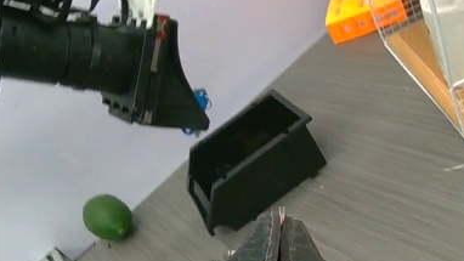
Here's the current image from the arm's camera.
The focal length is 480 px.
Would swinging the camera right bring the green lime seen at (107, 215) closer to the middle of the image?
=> No.
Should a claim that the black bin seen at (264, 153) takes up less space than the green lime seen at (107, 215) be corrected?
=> Yes.
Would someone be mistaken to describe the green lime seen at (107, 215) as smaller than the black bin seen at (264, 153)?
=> No.
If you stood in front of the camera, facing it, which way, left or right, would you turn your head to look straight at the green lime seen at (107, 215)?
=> Right.
